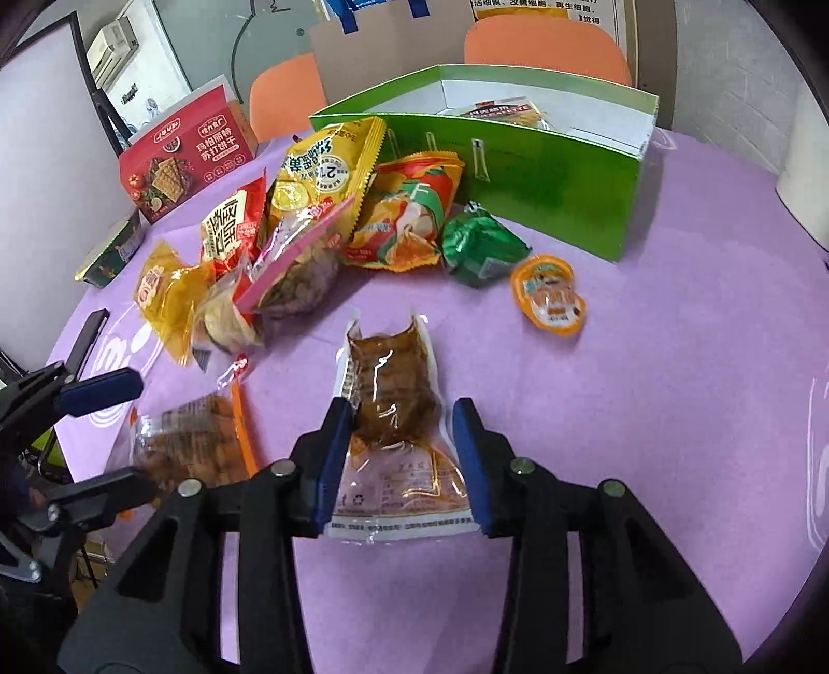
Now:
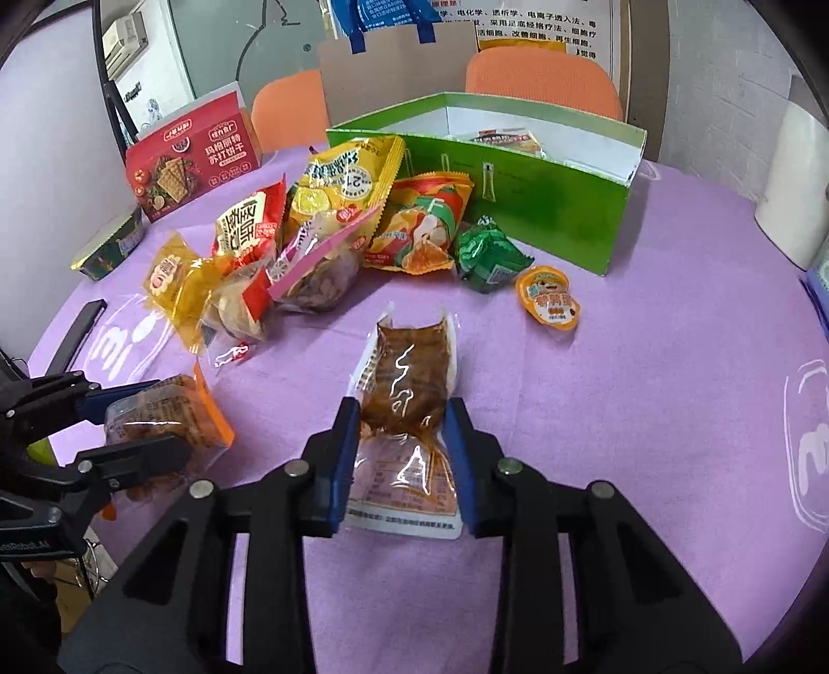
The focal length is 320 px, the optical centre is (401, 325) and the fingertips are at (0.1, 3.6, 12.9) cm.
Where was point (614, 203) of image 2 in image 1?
[624, 177]
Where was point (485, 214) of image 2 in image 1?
[473, 199]
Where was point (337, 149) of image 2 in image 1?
[311, 138]
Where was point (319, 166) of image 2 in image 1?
[295, 158]
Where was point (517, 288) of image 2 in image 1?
[512, 283]
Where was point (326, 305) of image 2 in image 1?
[306, 310]
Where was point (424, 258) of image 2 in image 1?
[408, 252]
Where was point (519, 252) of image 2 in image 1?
[515, 241]
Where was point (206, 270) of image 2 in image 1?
[189, 280]
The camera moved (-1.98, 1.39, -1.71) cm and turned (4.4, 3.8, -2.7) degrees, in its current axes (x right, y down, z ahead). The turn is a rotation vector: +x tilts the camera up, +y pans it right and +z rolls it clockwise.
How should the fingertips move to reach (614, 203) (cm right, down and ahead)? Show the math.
Same point in image 1: (624, 177)
Lens distortion: large, but it mostly cancels out here
With the camera's turn undone = (624, 177) rotated by (-4.4, -3.8, 2.7) degrees = (593, 221)
Disparity in x = 593 - 614 = -21 px
Pixels from centre = 593 - 401 = 192 px
Depth = (focal length · move right - pixels from centre · move ahead) / disparity = (320 · (-1.98) - 192 · (-1.71)) / (-21) = (-633.6 - (-328.32)) / (-21) = -305.28 / (-21) = 14.5 cm
Right of the camera ≈ 12.4 cm
Down from the camera ≈ -7.2 cm
From the fingertips = (right, down, depth) - fingertips = (12.4, -7.2, 14.5) - (0.1, 3.6, 12.9) = (12.3, -10.8, 1.6) cm
Would the fingertips close on that exact spot? no
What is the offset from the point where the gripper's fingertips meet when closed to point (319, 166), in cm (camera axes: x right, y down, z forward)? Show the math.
Same point in image 1: (295, 158)
Lens distortion: too large to triangulate
Depth ≈ 20.9 cm
Right of the camera ≈ -6.0 cm
Down from the camera ≈ -11.7 cm
From the fingertips = (right, down, depth) - fingertips = (-6.0, -11.7, 20.9) - (0.1, 3.6, 12.9) = (-6.1, -15.3, 8.0) cm
Would the fingertips close on that exact spot? no
